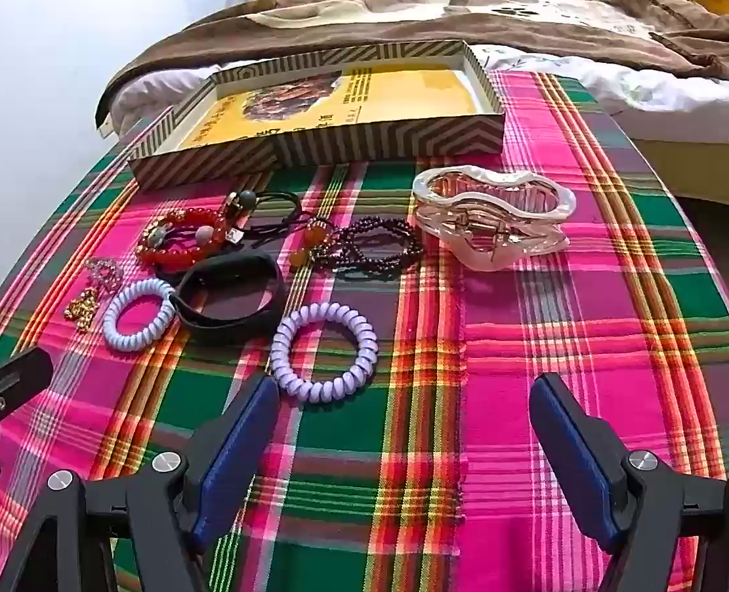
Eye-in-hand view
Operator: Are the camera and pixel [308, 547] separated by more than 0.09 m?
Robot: yes
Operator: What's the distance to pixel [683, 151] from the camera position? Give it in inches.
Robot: 22.0 in
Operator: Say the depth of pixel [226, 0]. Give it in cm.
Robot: 183.9 cm
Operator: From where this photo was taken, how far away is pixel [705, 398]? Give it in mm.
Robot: 137 mm
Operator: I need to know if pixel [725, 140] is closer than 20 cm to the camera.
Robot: no
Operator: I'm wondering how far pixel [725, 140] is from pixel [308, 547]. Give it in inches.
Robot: 35.9 in
